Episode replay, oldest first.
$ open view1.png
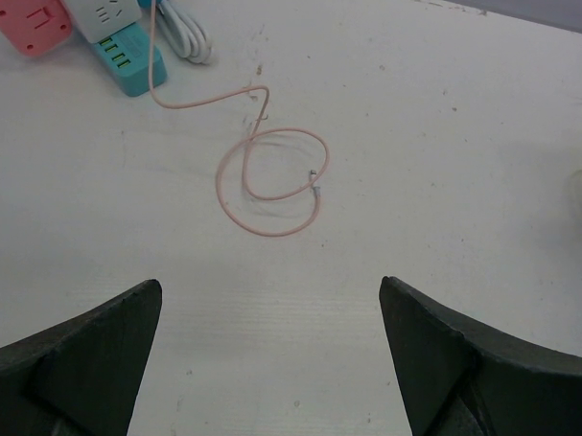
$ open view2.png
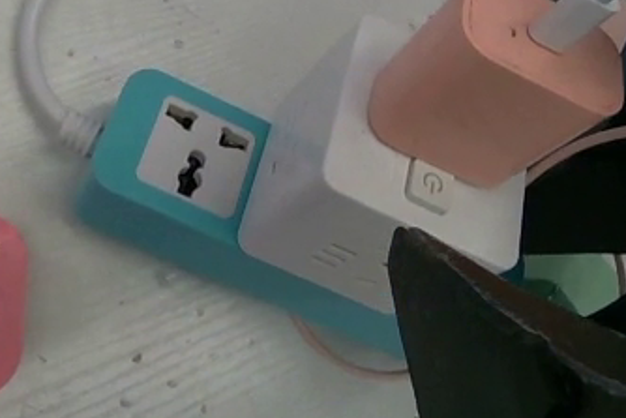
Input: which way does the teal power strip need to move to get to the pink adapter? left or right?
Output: right
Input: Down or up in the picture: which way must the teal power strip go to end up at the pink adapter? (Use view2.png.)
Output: up
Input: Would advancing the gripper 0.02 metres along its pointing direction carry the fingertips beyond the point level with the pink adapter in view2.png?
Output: no
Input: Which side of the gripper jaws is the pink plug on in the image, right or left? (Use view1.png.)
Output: left
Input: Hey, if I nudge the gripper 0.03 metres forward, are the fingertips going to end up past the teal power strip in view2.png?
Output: no
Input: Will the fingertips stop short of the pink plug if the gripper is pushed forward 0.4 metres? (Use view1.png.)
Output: no
